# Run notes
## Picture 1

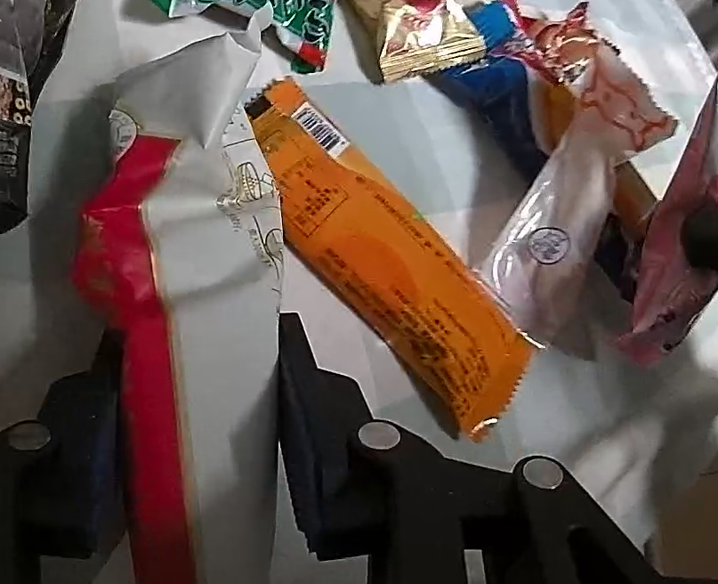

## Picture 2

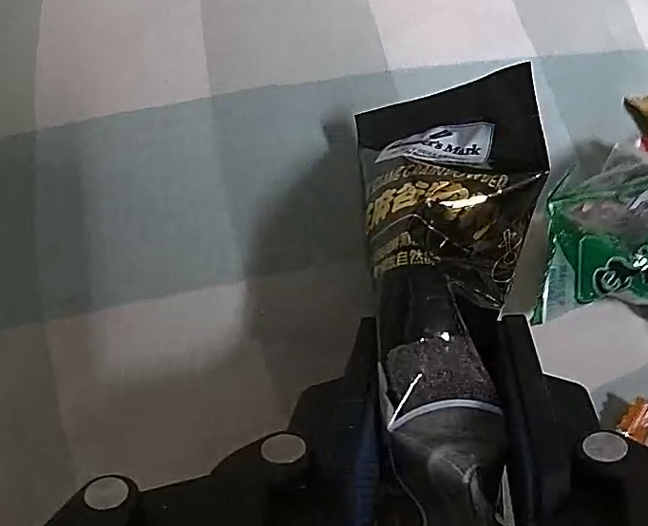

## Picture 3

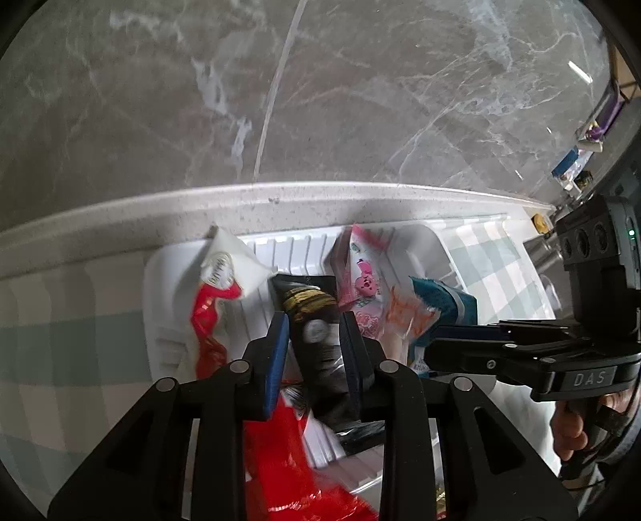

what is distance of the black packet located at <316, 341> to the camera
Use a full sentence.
As far as I can tell, the black packet located at <316, 341> is 16.9 centimetres from the camera.
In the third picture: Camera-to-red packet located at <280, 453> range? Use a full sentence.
The image puts the red packet located at <280, 453> at a depth of 11.0 centimetres.
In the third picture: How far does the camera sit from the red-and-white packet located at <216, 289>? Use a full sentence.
The distance from the camera to the red-and-white packet located at <216, 289> is 15.0 centimetres.
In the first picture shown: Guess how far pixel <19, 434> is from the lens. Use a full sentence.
The distance from the camera to pixel <19, 434> is 7.1 centimetres.
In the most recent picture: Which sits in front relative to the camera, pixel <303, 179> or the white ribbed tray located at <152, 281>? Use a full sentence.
Comparing how far pixel <303, 179> and the white ribbed tray located at <152, 281> are from the camera, the nearer is the white ribbed tray located at <152, 281>.
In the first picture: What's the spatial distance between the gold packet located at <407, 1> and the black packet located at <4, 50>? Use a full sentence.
The gold packet located at <407, 1> and the black packet located at <4, 50> are 17.2 centimetres apart.
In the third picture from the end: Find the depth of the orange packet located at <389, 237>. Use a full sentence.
The distance between the camera and the orange packet located at <389, 237> comes out to 19.4 centimetres.
